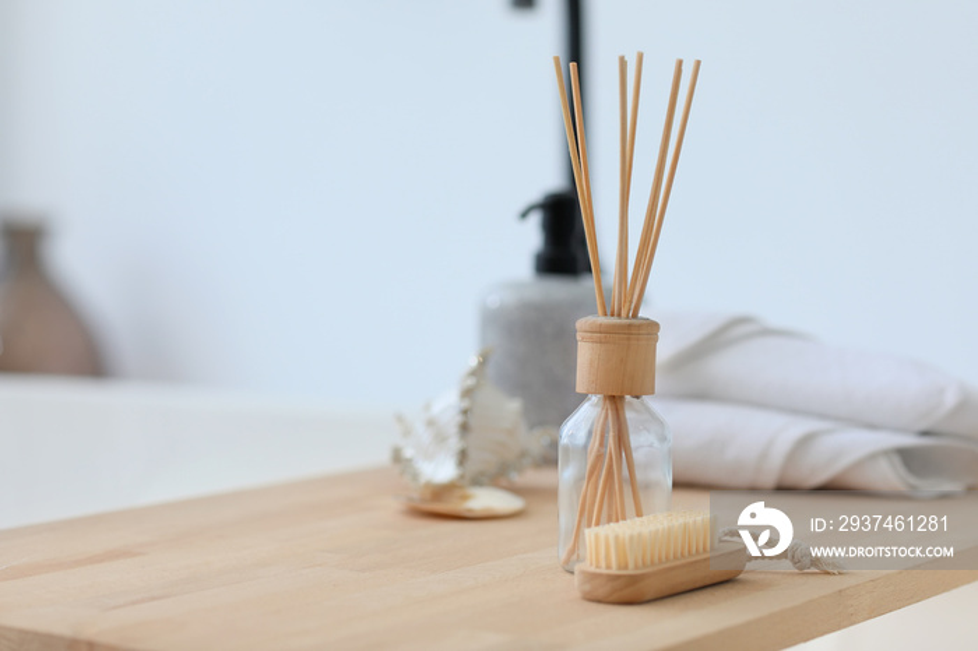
Exceeds 90 mm in width: the wooden bottle cap?
(A) No
(B) Yes
Answer: (A)
What's the gray dispenser bottle @ column 542, row 319's width?
(A) 157 mm
(B) 76 mm
Answer: (B)
how wide would u say the scrub brush is
(A) 38 mm
(B) 67 mm
Answer: (A)
Say the depth of the bundle of reed sticks.
(A) 2096 mm
(B) 966 mm
Answer: (B)
From the camera, how far is the wooden bottle cap?
(A) 1785 mm
(B) 514 mm
(C) 958 mm
Answer: (C)
Along whichever side is longest, how long is the reed diffuser bottle @ column 616, row 342?
(A) 254 mm
(B) 468 mm
(C) 862 mm
(D) 1588 mm
Answer: (A)
Quick one: the gray dispenser bottle @ column 542, row 319 or the reed diffuser bottle @ column 616, row 342, which is farther out from the camera?
(A) the gray dispenser bottle
(B) the reed diffuser bottle
Answer: (A)
